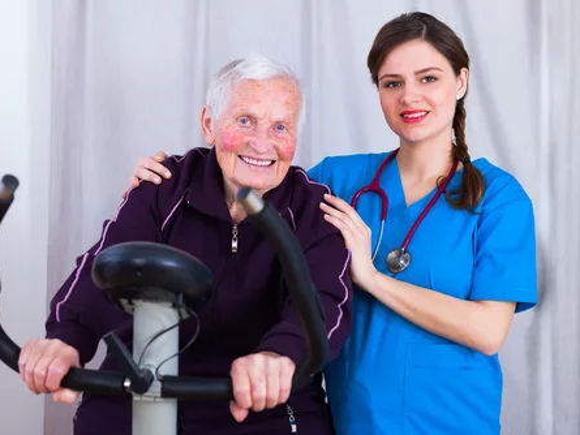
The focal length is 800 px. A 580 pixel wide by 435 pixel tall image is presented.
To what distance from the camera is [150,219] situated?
5.39 feet

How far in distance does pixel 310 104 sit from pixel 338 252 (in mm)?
907

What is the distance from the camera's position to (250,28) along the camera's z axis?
7.97 feet

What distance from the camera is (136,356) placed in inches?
41.2

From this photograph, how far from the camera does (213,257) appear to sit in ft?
5.37

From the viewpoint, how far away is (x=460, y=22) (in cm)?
241

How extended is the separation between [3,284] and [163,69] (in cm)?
82

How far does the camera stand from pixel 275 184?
1.68 meters

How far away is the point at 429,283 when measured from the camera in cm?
177

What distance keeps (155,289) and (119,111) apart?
154cm

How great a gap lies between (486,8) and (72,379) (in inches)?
71.4

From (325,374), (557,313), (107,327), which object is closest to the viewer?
(107,327)

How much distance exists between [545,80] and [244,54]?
2.98 ft

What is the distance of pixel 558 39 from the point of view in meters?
2.40

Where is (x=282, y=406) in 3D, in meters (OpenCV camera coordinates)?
(-0.02, 0.38, 1.60)

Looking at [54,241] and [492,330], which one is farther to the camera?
[54,241]

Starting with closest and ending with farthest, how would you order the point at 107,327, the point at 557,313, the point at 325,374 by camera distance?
the point at 107,327
the point at 325,374
the point at 557,313

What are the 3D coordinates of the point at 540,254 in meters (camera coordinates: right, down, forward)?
(0.74, 0.11, 2.40)

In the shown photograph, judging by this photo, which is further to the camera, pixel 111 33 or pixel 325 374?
pixel 111 33

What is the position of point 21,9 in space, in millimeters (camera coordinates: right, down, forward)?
(-831, -643, 2437)

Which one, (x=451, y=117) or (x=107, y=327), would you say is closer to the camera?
(x=107, y=327)

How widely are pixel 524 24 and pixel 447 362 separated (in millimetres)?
1180

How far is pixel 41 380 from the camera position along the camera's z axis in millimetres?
1087
